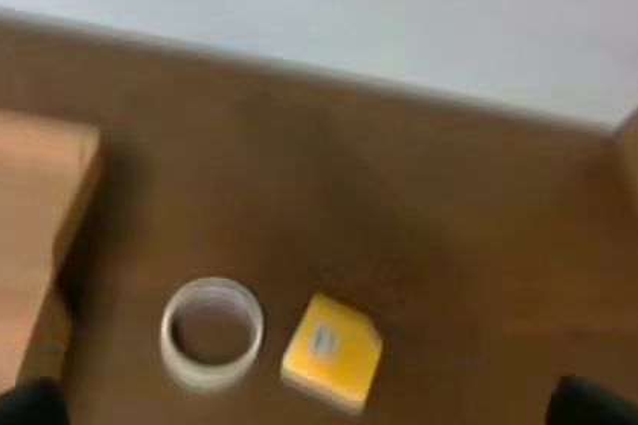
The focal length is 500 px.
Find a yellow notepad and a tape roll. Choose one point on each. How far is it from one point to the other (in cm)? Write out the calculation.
Yellow notepad: at (332, 352), depth ≈ 46.4 cm
Tape roll: at (221, 294), depth ≈ 48.1 cm
Gap across the image ≈ 11.9 cm
Depth gap = 48.1 - 46.4 = 1.7 cm
Straight-line distance = sqrt(gap across the image^2 + depth gap^2) = sqrt(11.9^2 + 1.7^2) = 12.0 cm
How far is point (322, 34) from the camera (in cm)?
63.0
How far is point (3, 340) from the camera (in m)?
0.42
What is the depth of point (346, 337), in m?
0.47
